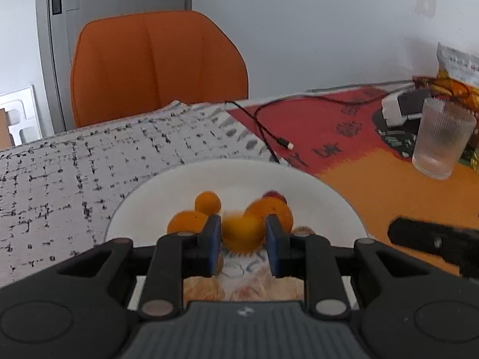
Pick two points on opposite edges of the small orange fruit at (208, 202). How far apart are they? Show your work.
Actual size ≈ 2.4 cm
Edge pixels: (196, 198), (220, 207)
Apparent size = √((220 - 196)² + (207 - 198)²) = 26 px
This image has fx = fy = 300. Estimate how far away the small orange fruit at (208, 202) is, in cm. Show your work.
Distance = focal length · actual size / apparent size = 300 · 2.4 / 26 = 27.7 cm
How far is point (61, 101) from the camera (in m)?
1.365
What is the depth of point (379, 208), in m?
0.310
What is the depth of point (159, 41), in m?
0.707
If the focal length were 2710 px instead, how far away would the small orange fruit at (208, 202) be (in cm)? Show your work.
Distance = focal length · actual size / apparent size = 2710 · 2.4 / 26 = 250.2 cm
